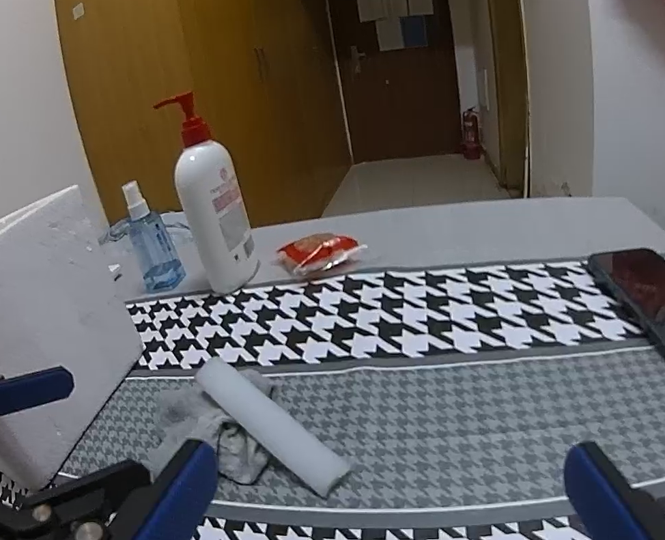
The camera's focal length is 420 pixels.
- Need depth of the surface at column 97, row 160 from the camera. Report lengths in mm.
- Roughly 1518 mm from the viewpoint.
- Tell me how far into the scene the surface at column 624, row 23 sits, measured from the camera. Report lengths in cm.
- Its depth is about 84.4 cm.
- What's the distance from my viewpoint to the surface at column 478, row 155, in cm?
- Approximately 343.5 cm.
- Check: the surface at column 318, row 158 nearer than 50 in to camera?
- no
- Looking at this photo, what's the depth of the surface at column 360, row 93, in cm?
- Estimated at 359.5 cm.
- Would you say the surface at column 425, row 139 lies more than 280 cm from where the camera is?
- yes
